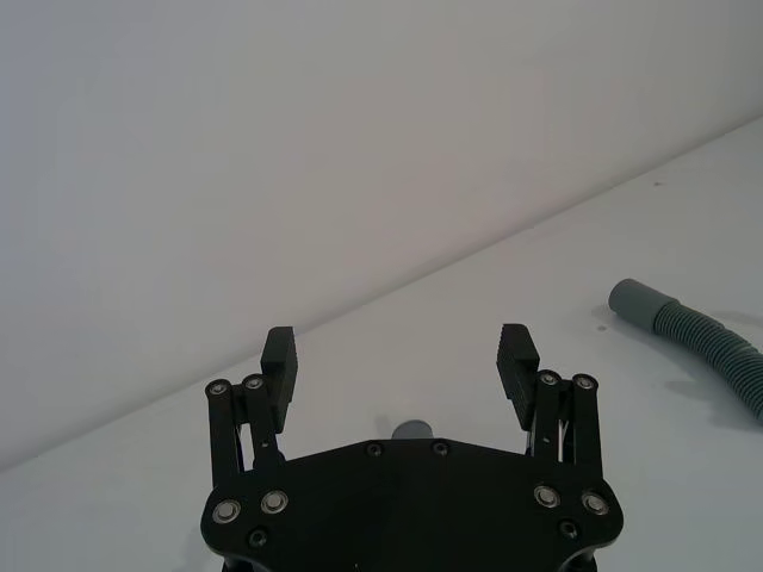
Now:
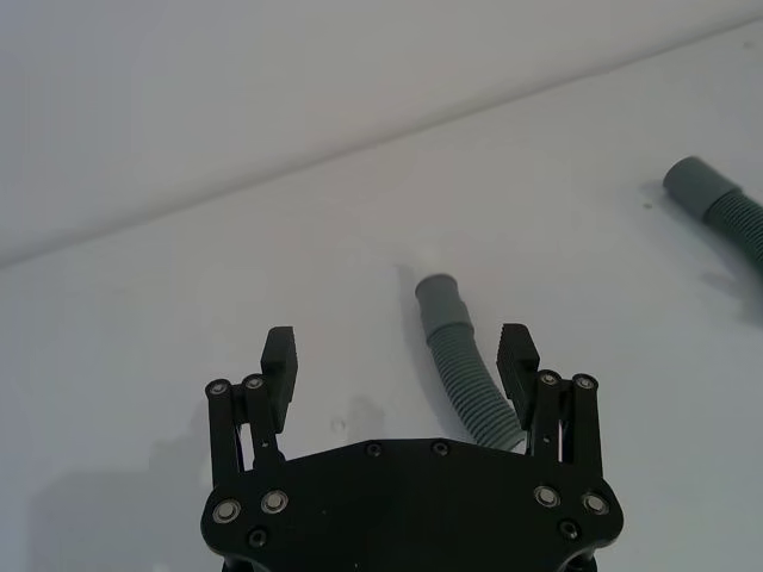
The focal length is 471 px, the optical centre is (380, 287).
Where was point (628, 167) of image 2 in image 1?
[576, 296]
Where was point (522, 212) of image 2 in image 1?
[486, 351]
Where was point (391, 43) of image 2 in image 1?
[346, 225]
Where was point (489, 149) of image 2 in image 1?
[448, 299]
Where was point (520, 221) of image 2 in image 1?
[484, 358]
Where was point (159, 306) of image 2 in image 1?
[138, 493]
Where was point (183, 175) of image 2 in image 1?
[168, 361]
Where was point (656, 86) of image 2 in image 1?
[586, 226]
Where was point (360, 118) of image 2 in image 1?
[329, 289]
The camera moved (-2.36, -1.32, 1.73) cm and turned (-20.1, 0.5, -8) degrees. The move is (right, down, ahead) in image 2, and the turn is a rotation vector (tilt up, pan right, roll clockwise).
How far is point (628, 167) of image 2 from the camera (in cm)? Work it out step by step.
Match in image 1: (576, 296)
Lens distortion: small
Corrected for the turn = (576, 296) rotated by (20.1, -0.5, 8) degrees = (589, 155)
Parallax in x = 589 - 628 = -39 px
Pixels from centre = 589 - 380 = 209 px
Depth = (focal length * move right - pixels from centre * move ahead) / parallax = (471 * (-2.36) - 209 * 1.73) / (-39) = (-1111.56 - 361.57) / (-39) = -1473.13 / (-39) = 37.8 cm
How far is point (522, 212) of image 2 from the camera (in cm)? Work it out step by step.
Match in image 1: (486, 351)
Lens distortion: small
Corrected for the turn = (486, 351) rotated by (20.1, -0.5, 8) degrees = (484, 199)
Parallax in x = 484 - 522 = -38 px
Pixels from centre = 484 - 380 = 104 px
Depth = (focal length * move right - pixels from centre * move ahead) / parallax = (471 * (-2.36) - 104 * 1.73) / (-38) = (-1111.56 - 179.92) / (-38) = -1291.48 / (-38) = 34.0 cm
